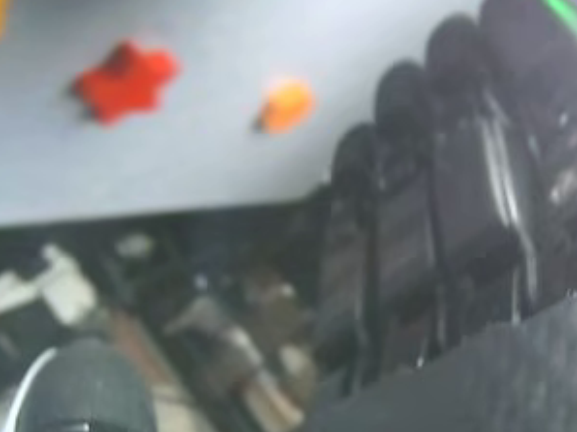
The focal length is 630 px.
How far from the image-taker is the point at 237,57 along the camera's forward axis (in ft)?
1.572

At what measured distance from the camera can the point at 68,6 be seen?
0.347m

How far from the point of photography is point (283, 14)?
0.463m

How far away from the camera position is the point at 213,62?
46.8 centimetres

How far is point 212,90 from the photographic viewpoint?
49.8cm

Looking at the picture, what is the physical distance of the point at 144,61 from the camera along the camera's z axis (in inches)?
15.89

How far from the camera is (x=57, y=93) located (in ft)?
1.318

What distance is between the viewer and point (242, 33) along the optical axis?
457mm
